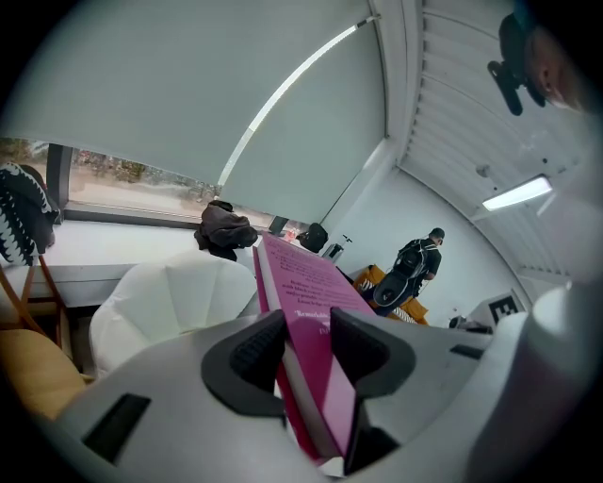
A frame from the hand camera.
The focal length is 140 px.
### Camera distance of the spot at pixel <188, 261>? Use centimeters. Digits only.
53.2

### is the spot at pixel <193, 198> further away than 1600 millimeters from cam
no

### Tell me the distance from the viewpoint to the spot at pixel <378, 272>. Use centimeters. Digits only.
236.8

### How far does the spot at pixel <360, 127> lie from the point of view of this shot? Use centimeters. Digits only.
124.5

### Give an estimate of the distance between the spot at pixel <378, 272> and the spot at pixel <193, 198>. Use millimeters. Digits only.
2749

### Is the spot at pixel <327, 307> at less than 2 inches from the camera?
no

